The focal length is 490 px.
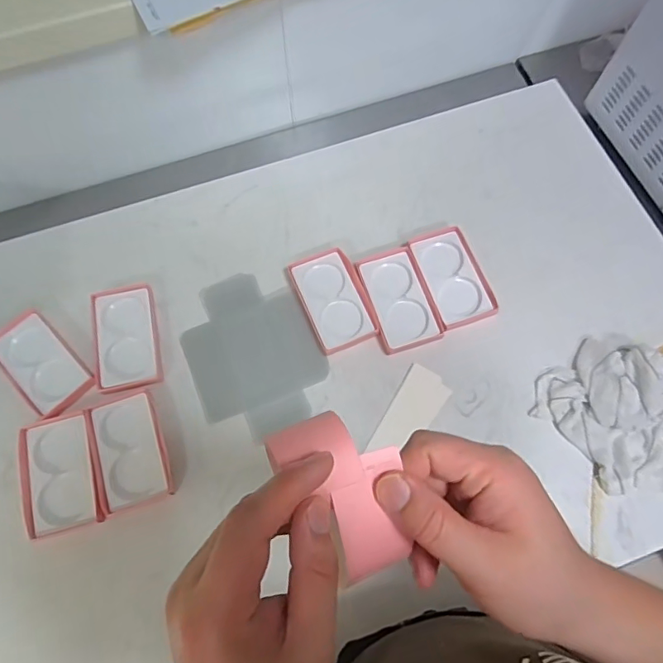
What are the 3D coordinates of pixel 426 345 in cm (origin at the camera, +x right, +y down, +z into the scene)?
(13.2, 1.9, 68.3)

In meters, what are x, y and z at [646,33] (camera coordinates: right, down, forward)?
(0.432, -0.408, 0.676)

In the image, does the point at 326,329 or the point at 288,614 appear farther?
the point at 326,329

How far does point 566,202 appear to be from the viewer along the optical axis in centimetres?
75.0

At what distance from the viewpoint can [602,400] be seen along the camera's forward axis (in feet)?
2.120

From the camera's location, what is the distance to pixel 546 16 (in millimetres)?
816

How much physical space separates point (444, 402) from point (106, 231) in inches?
22.19

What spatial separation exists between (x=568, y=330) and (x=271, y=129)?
23.04 inches

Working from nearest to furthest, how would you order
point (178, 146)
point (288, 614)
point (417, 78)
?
1. point (288, 614)
2. point (178, 146)
3. point (417, 78)

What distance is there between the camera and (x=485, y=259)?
2.365 ft

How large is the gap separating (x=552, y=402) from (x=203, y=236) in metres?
0.554

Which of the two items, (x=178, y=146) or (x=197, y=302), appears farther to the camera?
(x=178, y=146)

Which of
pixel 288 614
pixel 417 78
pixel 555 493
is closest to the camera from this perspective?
pixel 288 614

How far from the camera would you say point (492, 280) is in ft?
2.328

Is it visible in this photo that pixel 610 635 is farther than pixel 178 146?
No

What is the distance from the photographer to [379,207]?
0.761 meters

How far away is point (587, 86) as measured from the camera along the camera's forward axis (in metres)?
0.834

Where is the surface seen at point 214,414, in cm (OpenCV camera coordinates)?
(-15.8, 11.2, 66.7)

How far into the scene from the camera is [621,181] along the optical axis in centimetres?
77.1

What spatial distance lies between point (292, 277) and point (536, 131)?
18.12 inches

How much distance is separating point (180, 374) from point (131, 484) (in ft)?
0.502

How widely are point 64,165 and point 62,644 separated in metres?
0.640

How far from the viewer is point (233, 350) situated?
0.700 meters
